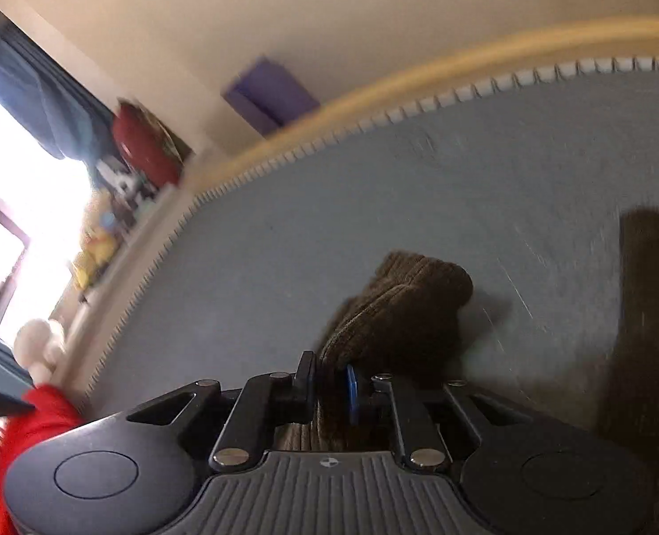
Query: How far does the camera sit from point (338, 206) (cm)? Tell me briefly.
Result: Looks like 46.0 cm.
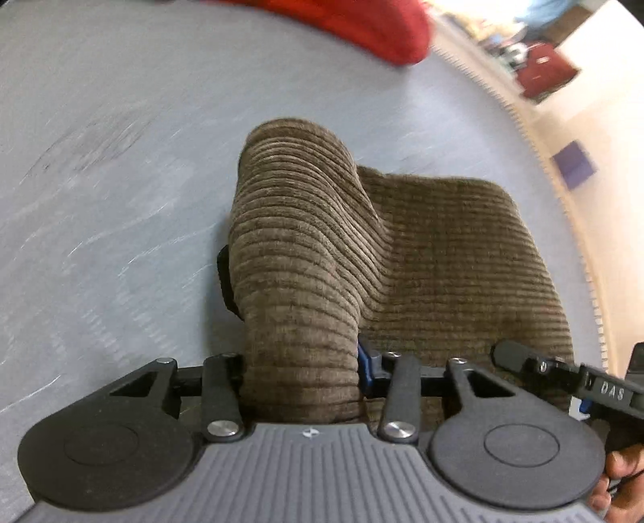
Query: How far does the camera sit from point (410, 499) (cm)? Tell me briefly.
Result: Looks like 4.0 cm.
